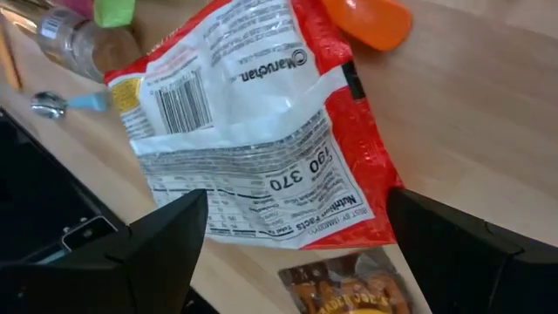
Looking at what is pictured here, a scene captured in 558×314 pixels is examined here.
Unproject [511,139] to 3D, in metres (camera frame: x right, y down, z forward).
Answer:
(0.079, -0.005, 0.095)

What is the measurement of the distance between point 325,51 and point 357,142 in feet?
0.106

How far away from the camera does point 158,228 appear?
7.3 centimetres

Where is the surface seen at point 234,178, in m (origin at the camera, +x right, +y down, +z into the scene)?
(-0.018, 0.010, 0.116)

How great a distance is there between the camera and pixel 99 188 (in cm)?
31.6

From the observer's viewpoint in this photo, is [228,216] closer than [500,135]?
No

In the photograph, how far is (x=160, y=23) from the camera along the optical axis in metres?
0.170

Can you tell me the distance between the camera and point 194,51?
0.364 feet

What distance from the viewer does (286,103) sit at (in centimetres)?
9.2

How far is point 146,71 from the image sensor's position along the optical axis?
127 mm

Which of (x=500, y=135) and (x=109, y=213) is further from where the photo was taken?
(x=109, y=213)

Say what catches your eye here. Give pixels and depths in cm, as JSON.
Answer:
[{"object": "orange spoon bowl", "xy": [370, 22], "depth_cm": 10.3}, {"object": "red-and-white noodle packet", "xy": [262, 140], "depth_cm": 9.9}]

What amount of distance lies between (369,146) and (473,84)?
41 mm

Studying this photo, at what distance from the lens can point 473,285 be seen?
67 mm

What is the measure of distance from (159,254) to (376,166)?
7.5 cm

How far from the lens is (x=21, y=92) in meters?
0.350

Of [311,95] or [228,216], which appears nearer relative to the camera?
[311,95]

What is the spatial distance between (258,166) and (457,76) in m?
0.077
